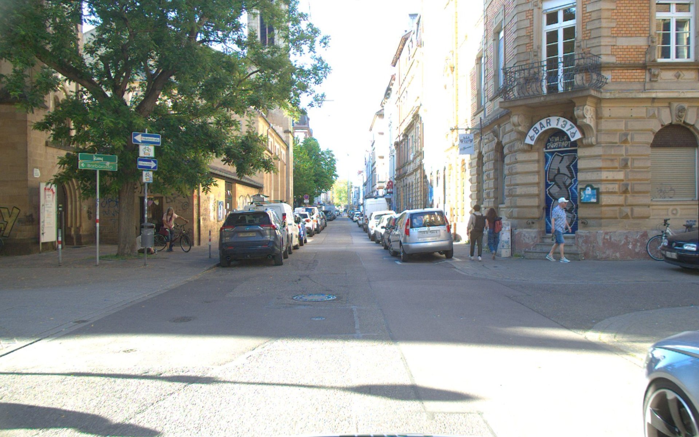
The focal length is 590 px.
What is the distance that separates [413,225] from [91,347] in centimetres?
1314

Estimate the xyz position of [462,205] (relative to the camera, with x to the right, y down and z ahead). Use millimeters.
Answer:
(5220, -416, 28655)

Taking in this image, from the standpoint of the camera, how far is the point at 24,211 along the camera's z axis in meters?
20.6

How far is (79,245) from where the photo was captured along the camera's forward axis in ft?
80.4

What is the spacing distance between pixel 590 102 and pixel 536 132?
1.81 meters

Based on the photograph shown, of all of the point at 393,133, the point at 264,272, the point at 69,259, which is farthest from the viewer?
the point at 393,133

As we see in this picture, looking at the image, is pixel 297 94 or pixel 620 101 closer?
pixel 620 101

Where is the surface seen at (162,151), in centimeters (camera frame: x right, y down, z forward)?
(-574, -180, 1752)

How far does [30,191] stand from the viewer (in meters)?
20.6

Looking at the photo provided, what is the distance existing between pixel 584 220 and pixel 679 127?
148 inches

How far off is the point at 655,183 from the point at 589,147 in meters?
2.33

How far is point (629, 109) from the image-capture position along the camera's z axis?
1689 centimetres

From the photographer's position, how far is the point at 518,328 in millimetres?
7789

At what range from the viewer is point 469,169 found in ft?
87.3

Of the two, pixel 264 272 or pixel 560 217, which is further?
pixel 560 217

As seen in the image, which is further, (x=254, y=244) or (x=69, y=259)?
(x=69, y=259)

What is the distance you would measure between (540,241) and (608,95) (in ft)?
14.9

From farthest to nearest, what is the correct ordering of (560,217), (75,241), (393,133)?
(393,133)
(75,241)
(560,217)

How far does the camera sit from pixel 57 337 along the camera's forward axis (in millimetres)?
7436

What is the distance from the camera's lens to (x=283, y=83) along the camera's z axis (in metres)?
21.3

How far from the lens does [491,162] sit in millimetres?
22317

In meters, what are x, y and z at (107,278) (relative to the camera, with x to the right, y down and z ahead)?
(-5.98, 1.45, 14.19)

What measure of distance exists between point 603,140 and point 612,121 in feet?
1.91
